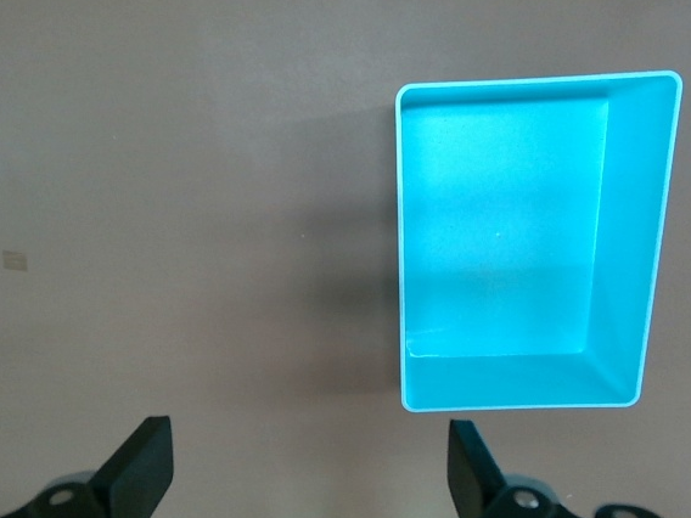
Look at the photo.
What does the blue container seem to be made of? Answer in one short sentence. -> It seems to be made of plastic.
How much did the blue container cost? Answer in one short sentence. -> I can't tell its price from the photo.
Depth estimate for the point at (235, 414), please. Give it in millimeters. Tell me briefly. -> That's 608 mm.
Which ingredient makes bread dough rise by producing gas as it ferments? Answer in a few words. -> Yeast
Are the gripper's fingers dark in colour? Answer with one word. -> Yes
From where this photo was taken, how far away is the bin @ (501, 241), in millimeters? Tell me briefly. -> The bin @ (501, 241) sits about 536 mm away.
